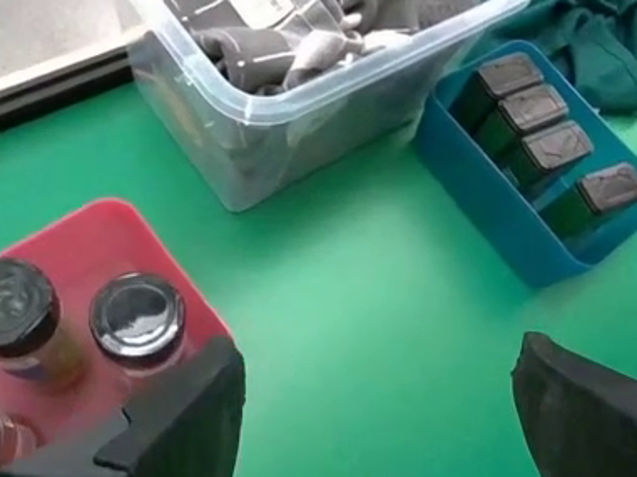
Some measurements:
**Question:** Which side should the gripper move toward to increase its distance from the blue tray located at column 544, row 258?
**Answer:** Left.

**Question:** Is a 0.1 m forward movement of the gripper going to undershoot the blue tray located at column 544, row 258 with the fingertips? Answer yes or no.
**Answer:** Yes.

